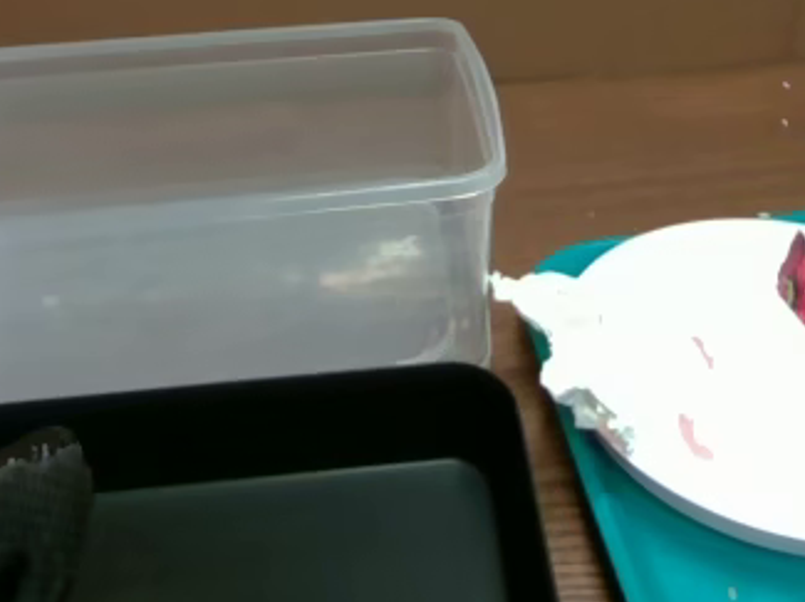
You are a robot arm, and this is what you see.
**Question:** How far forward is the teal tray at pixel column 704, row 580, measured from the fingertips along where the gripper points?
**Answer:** Roughly 10.7 centimeters ahead of the tips.

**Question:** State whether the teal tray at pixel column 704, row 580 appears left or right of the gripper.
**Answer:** Looks like right.

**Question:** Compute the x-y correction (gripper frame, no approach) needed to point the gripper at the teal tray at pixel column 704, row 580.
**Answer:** You'd move 7.4 centimeters right and 15.6 centimeters down.

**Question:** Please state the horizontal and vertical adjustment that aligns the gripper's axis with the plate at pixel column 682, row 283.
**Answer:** It's 9.7 centimeters right and 13.7 centimeters down in the gripper's frame.

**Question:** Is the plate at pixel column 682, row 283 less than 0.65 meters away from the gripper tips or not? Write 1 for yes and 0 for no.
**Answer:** 1

